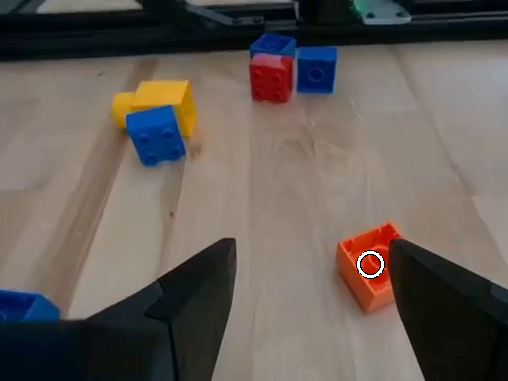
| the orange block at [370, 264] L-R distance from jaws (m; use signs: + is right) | +0.03 |
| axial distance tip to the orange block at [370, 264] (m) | 0.05 |
